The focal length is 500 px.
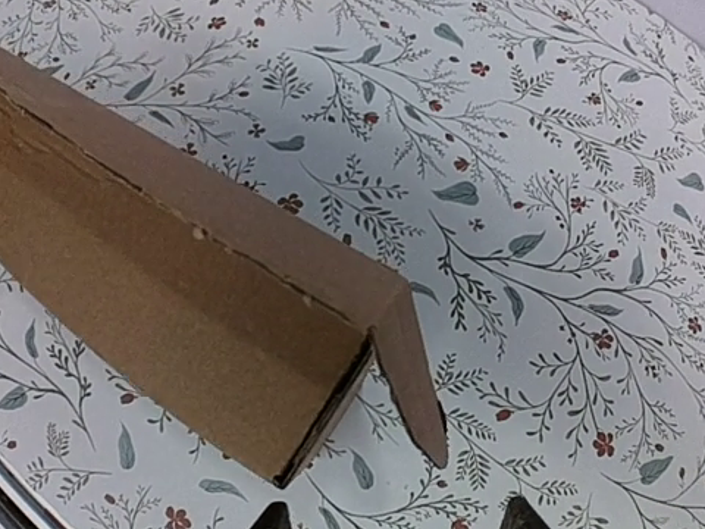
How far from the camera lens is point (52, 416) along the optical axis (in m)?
0.297

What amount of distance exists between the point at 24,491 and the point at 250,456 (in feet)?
0.941

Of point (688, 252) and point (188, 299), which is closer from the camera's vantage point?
point (188, 299)

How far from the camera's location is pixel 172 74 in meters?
0.385

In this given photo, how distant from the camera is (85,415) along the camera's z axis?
299 mm

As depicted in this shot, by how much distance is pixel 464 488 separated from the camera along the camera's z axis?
293mm

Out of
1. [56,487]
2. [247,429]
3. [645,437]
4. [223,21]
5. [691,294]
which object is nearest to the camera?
[247,429]

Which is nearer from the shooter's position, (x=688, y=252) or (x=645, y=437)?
(x=645, y=437)

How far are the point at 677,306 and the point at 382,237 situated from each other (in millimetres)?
240

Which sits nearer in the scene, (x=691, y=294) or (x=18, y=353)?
(x=18, y=353)

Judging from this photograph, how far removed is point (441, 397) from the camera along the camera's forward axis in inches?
12.25

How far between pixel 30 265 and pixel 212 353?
0.076m

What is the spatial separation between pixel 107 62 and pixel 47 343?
247 millimetres

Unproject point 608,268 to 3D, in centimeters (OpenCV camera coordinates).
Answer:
(19.2, 0.3, 34.3)

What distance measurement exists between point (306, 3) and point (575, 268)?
1.064ft

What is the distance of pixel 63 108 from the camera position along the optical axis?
0.158m

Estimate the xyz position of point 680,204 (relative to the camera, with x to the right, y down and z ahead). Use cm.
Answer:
(28.0, -5.2, 36.3)

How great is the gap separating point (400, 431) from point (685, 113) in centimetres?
39.7

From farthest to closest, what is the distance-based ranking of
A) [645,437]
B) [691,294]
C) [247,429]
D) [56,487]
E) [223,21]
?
[223,21], [691,294], [645,437], [56,487], [247,429]

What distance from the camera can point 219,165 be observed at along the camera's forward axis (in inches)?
14.10

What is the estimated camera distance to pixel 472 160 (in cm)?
36.6

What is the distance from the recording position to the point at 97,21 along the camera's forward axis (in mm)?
406

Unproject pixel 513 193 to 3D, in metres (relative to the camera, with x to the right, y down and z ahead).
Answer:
(0.120, -0.054, 0.359)
